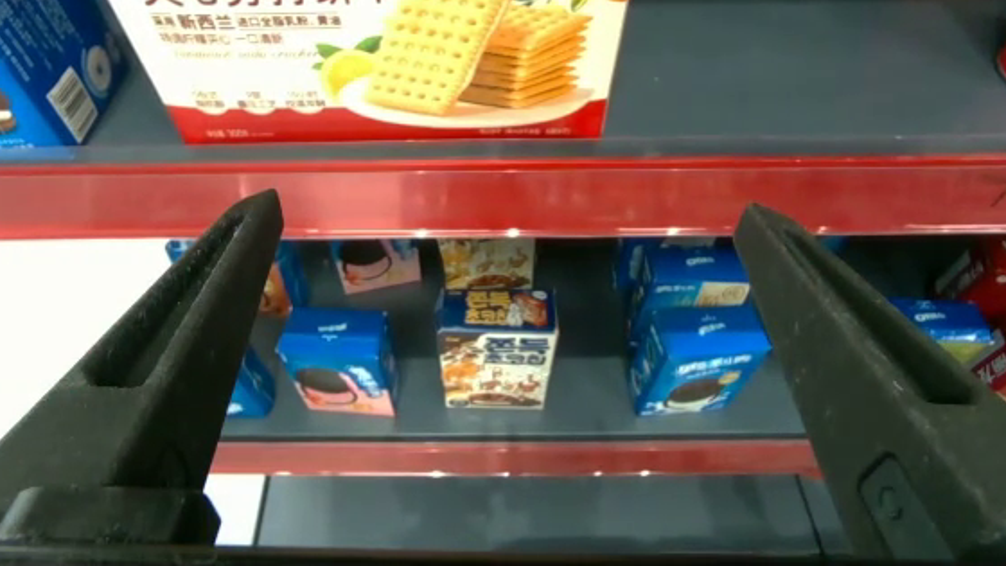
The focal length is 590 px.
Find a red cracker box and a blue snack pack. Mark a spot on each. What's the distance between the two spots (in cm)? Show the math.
Red cracker box: pixel (324, 29), depth ≈ 23.9 cm
Blue snack pack: pixel (703, 349), depth ≈ 53.3 cm
Difference across the image ≈ 33.0 cm
Depth difference = 53.3 - 23.9 = 29.4 cm
Distance = sqrt(difference across the image^2 + depth difference^2) = sqrt(33.0^2 + 29.4^2) = 44.2 cm
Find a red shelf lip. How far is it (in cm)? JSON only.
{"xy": [624, 196], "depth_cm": 29.2}
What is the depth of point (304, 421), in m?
0.628
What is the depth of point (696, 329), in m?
0.540
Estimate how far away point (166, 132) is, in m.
0.302
